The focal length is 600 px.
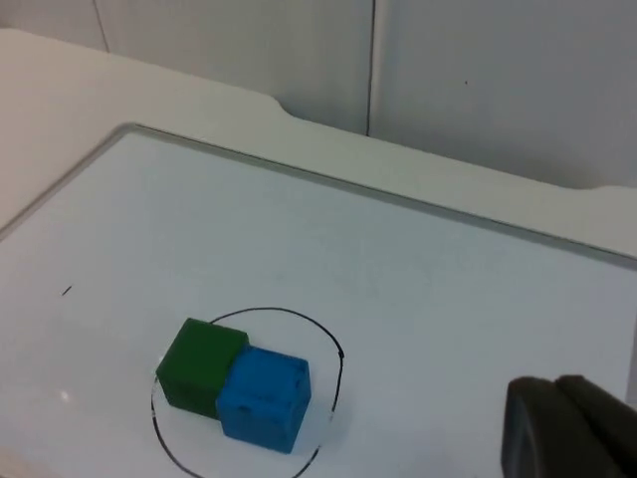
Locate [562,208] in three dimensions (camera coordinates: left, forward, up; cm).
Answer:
(-24.3, 60.6, 4.7)

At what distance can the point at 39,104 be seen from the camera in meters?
0.761

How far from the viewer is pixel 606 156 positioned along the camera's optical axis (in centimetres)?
63.2

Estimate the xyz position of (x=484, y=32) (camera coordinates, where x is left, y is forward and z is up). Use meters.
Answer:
(-0.162, 0.594, 0.217)

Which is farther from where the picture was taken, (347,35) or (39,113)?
(39,113)

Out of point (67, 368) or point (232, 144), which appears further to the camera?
point (232, 144)

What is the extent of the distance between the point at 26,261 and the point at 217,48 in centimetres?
35.2

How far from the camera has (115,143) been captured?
27.25 inches

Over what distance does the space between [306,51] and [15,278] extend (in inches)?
15.47

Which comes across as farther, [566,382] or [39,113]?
[39,113]

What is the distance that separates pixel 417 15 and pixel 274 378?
40.3 cm

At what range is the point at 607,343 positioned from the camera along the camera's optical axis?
0.488 m

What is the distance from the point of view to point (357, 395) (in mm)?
460

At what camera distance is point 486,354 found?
1.585 ft

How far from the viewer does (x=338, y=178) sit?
638mm

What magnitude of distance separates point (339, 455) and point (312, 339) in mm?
102

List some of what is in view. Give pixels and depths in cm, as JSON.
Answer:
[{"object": "circle", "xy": [339, 350], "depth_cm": 48.8}, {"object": "green cube", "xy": [201, 365], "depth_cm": 42.2}, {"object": "blue cube", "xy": [264, 397], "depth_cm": 40.1}]

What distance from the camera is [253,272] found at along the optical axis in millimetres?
550
